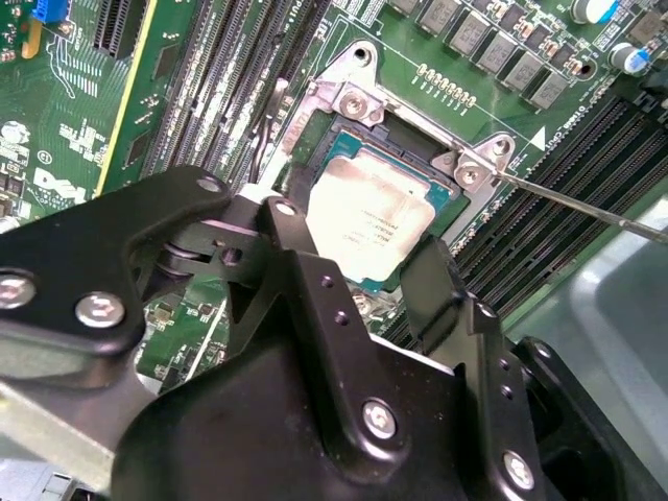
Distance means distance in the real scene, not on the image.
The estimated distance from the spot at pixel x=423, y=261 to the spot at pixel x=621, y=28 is 9 centimeters.
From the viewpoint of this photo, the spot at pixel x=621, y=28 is 12 centimeters away.
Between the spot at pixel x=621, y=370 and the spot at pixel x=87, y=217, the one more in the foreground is the spot at pixel x=87, y=217.
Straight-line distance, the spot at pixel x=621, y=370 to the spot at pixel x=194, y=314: 17 centimeters.
